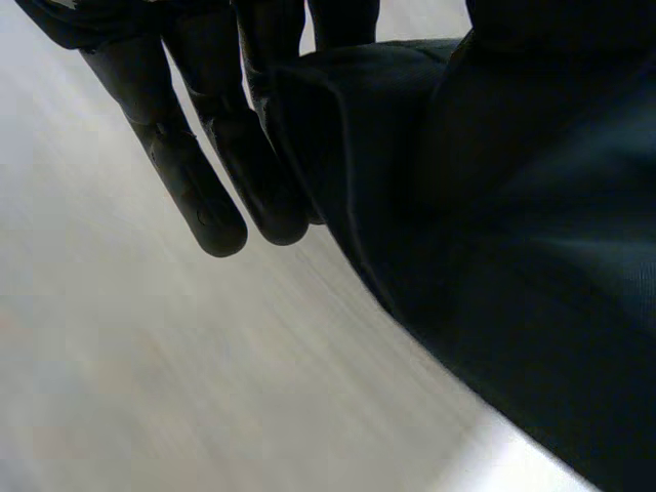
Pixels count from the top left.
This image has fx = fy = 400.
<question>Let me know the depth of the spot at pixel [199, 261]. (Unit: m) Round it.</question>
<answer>0.54m.</answer>
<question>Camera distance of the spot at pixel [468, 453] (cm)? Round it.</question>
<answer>57cm.</answer>
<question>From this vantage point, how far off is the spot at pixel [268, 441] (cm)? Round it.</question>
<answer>52cm.</answer>
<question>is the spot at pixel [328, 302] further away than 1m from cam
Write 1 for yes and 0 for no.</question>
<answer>0</answer>
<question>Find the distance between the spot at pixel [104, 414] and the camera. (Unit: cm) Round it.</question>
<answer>50cm.</answer>
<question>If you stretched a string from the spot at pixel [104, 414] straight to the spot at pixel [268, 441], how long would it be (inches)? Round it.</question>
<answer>8in.</answer>
